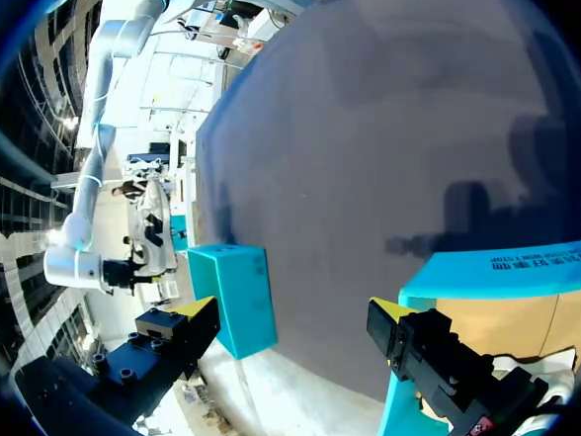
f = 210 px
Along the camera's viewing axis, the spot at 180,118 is 3567 millimetres out.
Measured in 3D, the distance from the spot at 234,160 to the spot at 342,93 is 442 millimetres.
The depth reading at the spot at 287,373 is 1911 millimetres.
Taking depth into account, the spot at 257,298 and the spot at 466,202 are 509 millimetres apart.
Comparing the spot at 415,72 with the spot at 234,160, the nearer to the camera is the spot at 415,72.
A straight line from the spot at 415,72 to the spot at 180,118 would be 4570 millimetres long.
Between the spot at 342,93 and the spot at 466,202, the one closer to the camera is the spot at 466,202.
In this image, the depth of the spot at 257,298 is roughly 522 millimetres.
